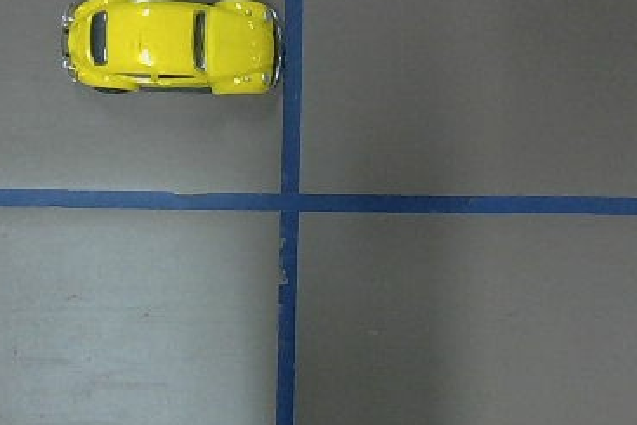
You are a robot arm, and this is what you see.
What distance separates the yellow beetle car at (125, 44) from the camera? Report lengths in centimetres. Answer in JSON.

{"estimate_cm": 40.5}

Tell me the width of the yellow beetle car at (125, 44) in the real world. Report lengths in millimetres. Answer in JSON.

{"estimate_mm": 44}

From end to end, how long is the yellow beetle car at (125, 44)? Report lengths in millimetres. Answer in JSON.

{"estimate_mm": 114}

